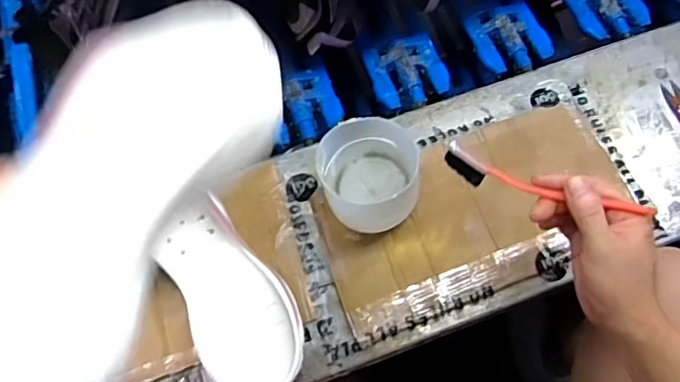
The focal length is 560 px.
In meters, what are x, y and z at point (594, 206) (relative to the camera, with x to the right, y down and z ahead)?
(0.195, 0.012, 0.413)

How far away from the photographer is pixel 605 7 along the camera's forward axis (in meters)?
0.675

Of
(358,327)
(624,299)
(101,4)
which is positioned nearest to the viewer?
(624,299)

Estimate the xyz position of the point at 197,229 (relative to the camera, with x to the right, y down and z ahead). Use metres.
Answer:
(-0.138, 0.037, 0.577)

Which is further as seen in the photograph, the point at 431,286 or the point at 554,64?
the point at 554,64

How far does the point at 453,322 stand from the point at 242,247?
217mm

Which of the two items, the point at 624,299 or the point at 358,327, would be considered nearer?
the point at 624,299

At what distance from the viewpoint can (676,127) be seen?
58.0 centimetres

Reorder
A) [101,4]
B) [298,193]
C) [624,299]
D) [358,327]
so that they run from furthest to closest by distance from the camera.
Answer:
[101,4] → [298,193] → [358,327] → [624,299]

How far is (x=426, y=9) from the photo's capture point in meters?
0.696

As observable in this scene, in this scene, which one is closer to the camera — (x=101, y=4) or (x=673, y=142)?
(x=673, y=142)

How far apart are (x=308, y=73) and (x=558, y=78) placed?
30.2 cm

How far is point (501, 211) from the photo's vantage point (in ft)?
1.850

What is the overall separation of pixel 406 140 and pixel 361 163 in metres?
0.080

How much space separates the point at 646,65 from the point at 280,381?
520 millimetres

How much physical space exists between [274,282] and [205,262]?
71 mm

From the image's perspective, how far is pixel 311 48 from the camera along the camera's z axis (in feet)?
2.168

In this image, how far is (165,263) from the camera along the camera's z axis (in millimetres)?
562

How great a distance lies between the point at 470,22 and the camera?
0.712 meters

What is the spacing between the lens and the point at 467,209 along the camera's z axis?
0.569 metres

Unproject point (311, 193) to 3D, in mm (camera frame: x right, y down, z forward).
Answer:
(-28, 2, 601)

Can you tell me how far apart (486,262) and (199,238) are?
0.284m

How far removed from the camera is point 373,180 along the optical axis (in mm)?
574
